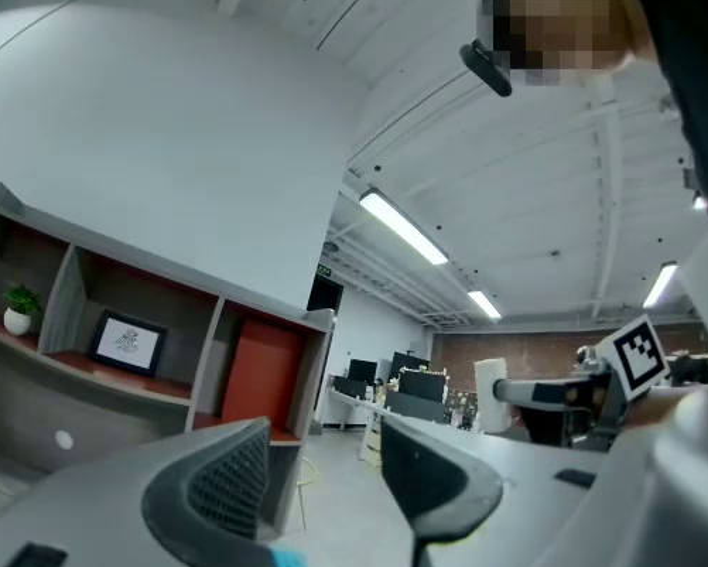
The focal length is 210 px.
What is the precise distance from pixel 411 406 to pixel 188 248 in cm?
253.9

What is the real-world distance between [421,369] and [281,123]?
263.8cm

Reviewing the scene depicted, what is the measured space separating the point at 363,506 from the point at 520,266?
349.6 cm

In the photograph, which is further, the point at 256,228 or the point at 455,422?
the point at 455,422

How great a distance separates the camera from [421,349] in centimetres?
537.8

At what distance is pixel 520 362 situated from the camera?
3.893 meters

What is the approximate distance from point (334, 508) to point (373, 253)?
2.950 m

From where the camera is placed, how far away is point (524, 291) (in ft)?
10.841

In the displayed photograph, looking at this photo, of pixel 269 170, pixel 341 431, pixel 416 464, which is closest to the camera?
pixel 416 464

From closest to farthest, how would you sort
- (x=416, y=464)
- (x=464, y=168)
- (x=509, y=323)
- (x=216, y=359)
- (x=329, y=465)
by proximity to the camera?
(x=416, y=464) → (x=216, y=359) → (x=464, y=168) → (x=329, y=465) → (x=509, y=323)

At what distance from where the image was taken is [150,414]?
299mm

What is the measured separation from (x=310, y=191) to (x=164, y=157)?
47.1 centimetres

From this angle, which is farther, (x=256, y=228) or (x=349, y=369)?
(x=349, y=369)

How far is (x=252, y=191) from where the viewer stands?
583 millimetres

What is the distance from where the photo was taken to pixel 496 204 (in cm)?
196.2

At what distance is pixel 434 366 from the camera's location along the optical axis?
5.290m

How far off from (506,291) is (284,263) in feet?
13.520

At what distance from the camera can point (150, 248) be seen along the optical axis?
379 millimetres

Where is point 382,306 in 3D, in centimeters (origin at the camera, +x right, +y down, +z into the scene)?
(63.3, 49.6, 470.5)

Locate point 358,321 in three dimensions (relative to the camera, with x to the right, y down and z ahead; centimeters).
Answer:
(9.1, 76.0, 419.8)

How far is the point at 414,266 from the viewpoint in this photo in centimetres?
341.3

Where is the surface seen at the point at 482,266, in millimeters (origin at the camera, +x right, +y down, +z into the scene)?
(1934, -292, 3024)

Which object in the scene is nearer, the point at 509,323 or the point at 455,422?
the point at 455,422
